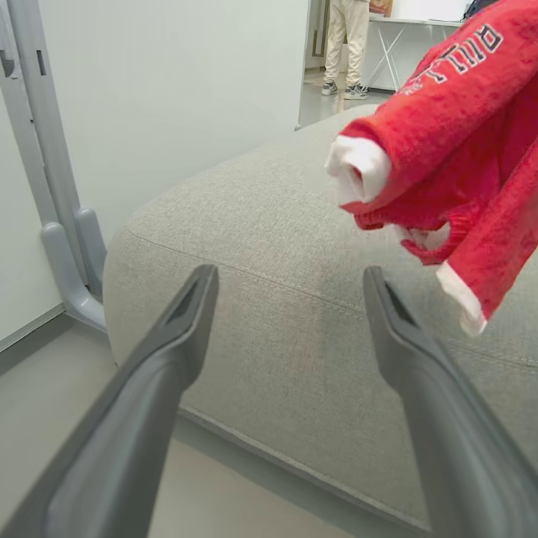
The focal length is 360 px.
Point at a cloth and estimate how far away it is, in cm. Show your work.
Pixel: (354, 31)
Endpoints: (327, 41), (364, 44)
Size in the image = √((364 - 327)² + (44 - 41)²) = 37 px
True size ≈ 33.5 cm
Depth = focal length × true size / size in the image = 360 × 33.5 / 37 = 325.9 cm
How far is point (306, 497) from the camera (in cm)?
48.8
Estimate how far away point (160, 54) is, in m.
0.722
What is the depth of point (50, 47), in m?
0.533
